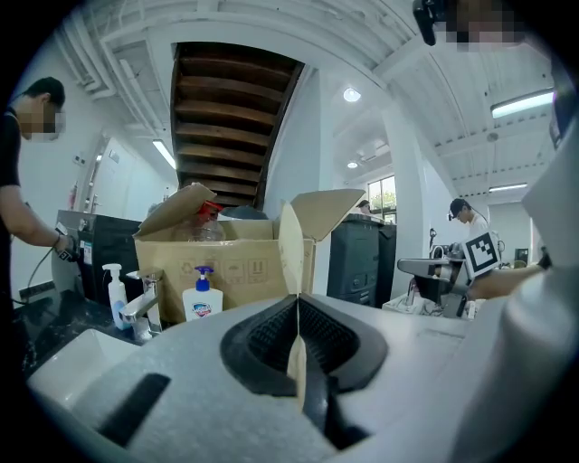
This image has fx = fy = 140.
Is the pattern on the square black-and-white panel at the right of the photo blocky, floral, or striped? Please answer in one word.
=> Blocky
Is pixel (x=175, y=311) out past 60 centimetres from the camera?
=> No
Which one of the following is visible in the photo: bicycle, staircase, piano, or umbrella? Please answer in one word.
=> Staircase
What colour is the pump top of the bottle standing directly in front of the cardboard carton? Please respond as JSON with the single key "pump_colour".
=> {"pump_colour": "blue"}
Let me know the depth of the wooden staircase @ (x=225, y=118). A rough figure will do. Say it as you would aloud.
=> One hundred seventeen centimetres
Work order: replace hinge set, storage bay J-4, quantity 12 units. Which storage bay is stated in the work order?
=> The work order states storage bay J-4.
